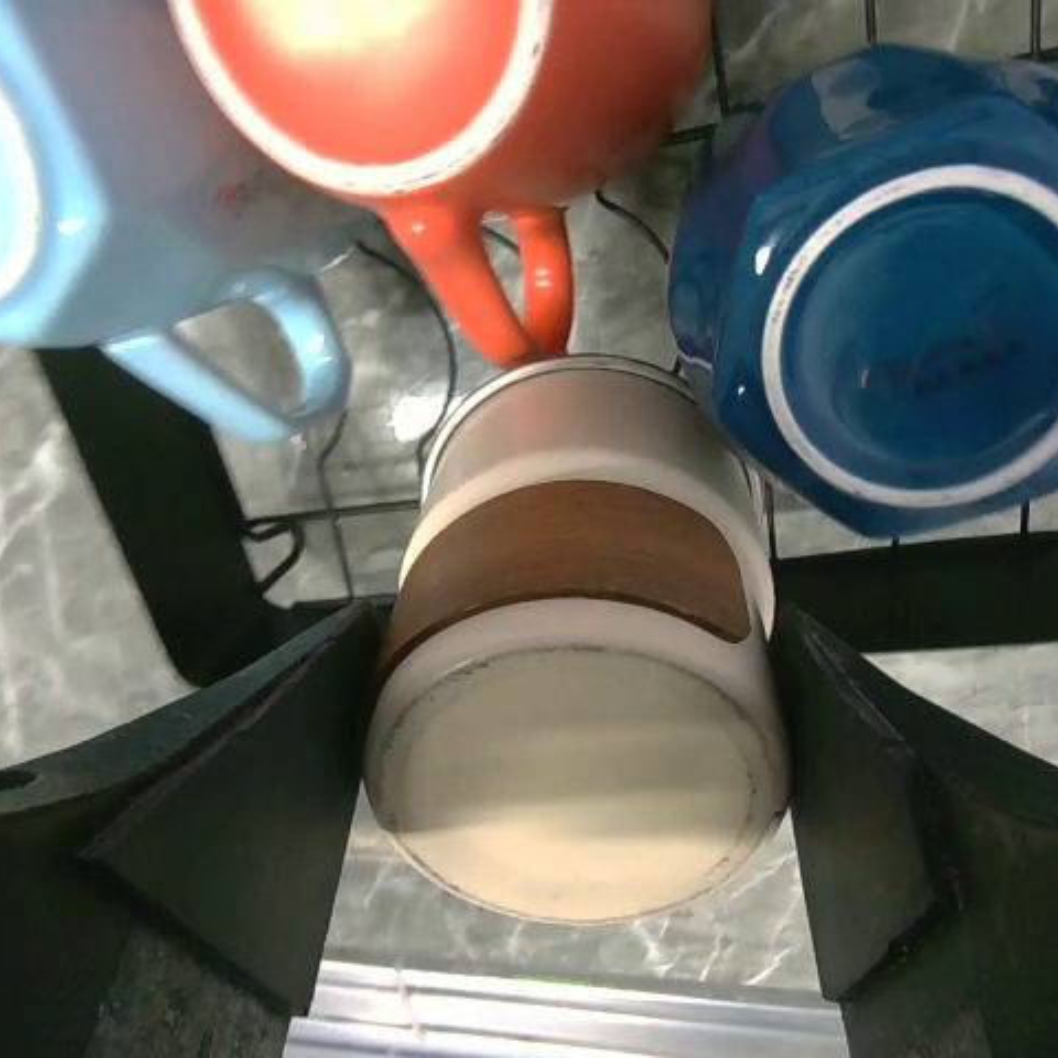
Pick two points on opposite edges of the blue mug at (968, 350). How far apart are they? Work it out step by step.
Physical size ~ 6.3 cm
Edge pixels: (953, 521), (995, 62)
Size in pixels = sqrt((995 - 953)**2 + (521 - 62)**2) = 461 px
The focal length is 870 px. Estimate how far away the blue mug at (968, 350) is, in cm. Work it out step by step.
Depth = focal length * physical size / size in pixels = 870 * 6.3 / 461 = 11.9 cm
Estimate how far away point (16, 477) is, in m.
0.330
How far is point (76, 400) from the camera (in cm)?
22.6
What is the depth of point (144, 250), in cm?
14.8
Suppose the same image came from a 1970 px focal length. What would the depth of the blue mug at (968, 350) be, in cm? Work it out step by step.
Depth = focal length * physical size / size in pixels = 1970 * 6.3 / 461 = 26.9 cm
